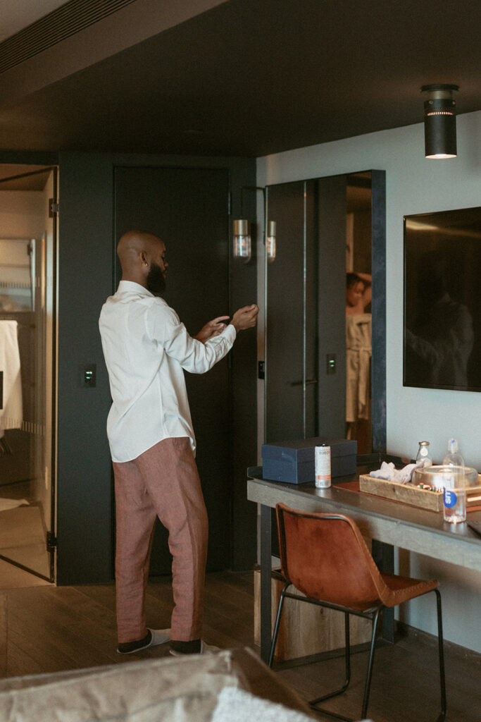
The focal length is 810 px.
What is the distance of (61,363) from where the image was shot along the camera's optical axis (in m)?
4.30

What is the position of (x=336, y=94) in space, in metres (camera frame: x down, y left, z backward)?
(-1.03, -0.37, -3.12)

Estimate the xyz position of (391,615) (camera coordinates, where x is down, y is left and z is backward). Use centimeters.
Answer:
(113, -67, -356)

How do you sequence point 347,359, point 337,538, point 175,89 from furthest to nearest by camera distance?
point 347,359 > point 175,89 > point 337,538

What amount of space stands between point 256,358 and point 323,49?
7.17 feet

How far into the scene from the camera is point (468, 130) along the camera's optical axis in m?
3.34

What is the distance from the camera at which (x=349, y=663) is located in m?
3.11

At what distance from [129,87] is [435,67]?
1.14m

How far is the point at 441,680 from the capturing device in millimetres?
2814

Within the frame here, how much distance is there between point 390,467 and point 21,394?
2330mm

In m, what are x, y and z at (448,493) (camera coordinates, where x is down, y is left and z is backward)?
(0.41, -0.65, -2.51)

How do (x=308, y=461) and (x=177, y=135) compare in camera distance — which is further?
(x=177, y=135)

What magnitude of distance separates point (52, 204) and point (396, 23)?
2.51 meters

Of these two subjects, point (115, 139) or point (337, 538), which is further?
point (115, 139)

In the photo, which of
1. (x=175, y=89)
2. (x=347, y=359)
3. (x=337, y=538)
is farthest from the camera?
(x=347, y=359)

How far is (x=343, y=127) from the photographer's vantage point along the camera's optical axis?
3693 mm

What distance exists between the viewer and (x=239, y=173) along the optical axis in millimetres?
4484

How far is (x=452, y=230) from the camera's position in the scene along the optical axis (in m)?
3.31

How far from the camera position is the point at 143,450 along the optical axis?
327cm

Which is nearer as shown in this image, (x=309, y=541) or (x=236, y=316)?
(x=309, y=541)

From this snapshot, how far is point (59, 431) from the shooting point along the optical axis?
14.1 feet

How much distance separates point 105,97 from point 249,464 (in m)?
2.19

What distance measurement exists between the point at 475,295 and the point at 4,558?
3.00 metres
